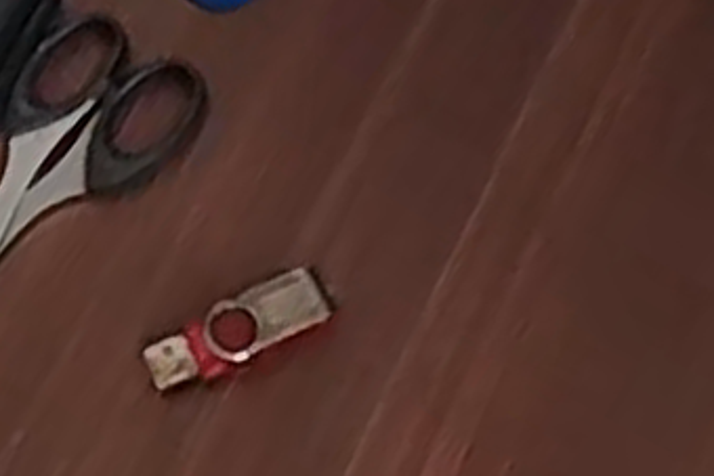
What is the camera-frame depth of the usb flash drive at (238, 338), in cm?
40.9
